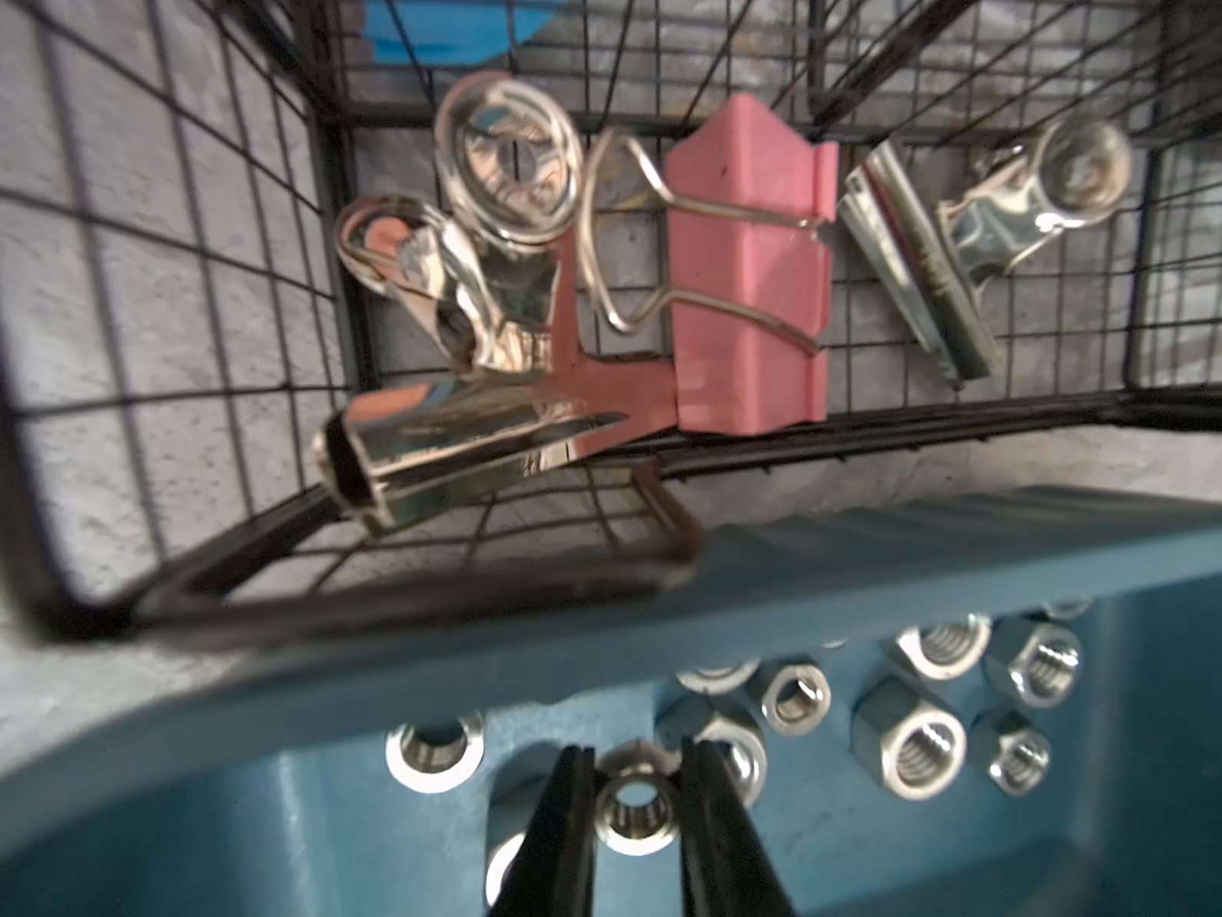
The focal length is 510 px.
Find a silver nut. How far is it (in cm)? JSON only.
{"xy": [703, 720], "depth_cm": 11.6}
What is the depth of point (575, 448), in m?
0.09
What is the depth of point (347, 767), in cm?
10.7
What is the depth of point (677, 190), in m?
0.09
